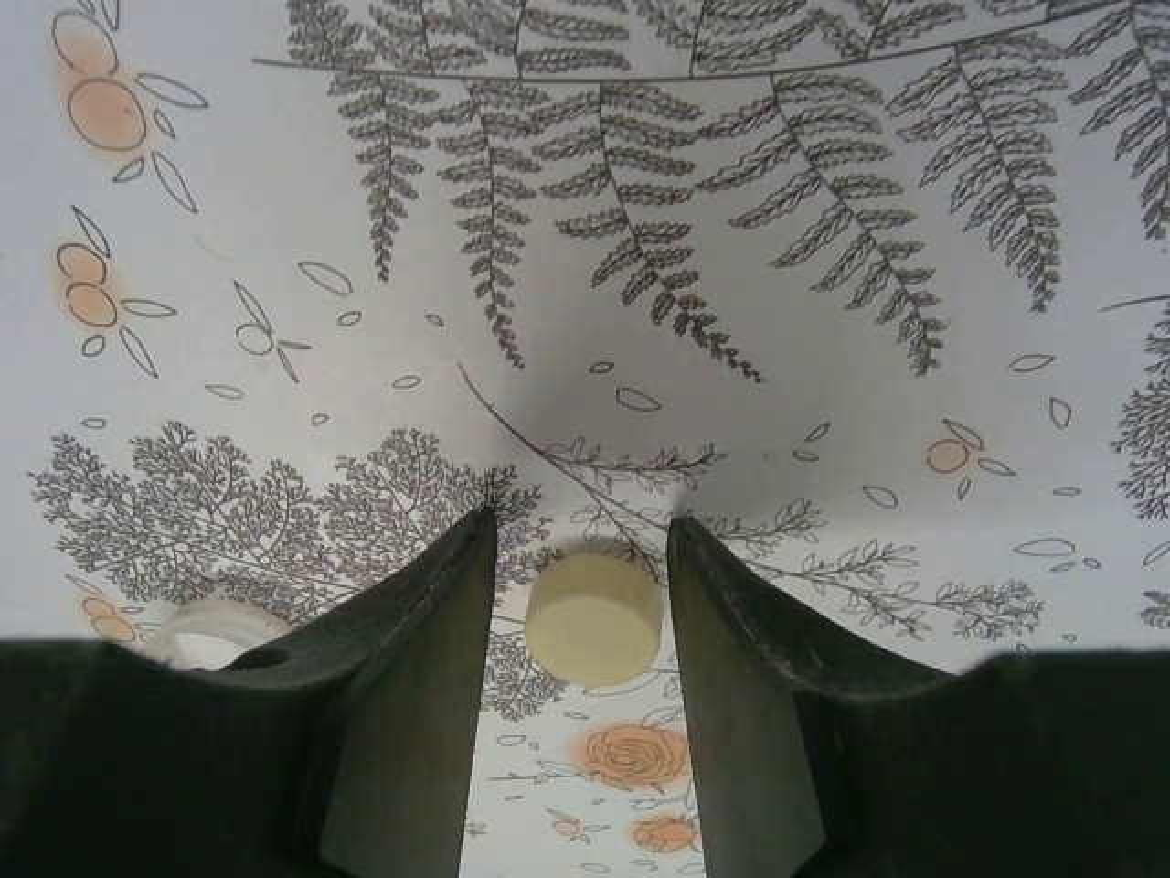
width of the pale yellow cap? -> That'd be about 2.8 centimeters.
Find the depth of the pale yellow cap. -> Maybe 15.1 centimeters.
